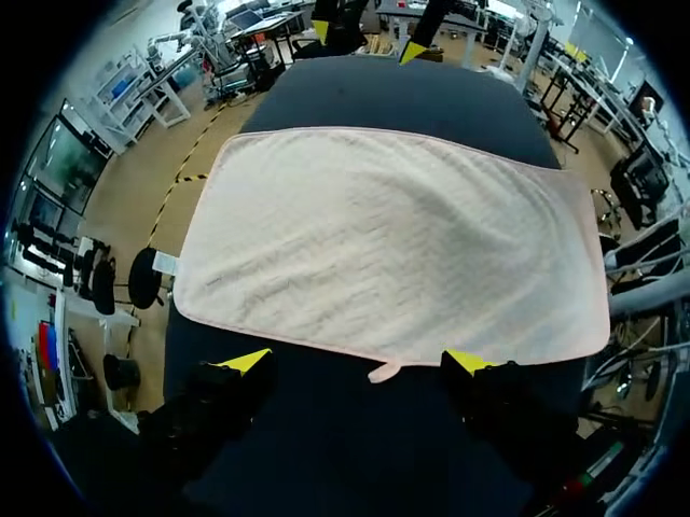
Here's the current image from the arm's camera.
(1) How far is pixel (274, 415) from where the picture was taken? Answer in mm. Digits only.
Solution: 224
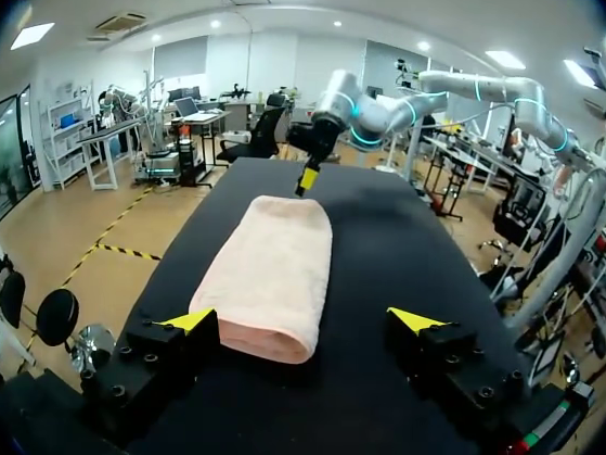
(2) How far is pixel (447, 311) from where the picture was taken? Answer in mm. Digits only.
Solution: 341
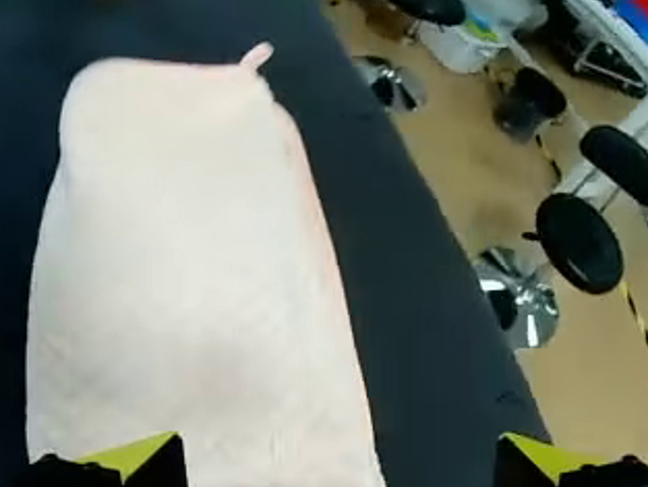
(3) How far is pixel (396, 69) from where the picture was taken? Answer in mm. Digits only.
Solution: 1642
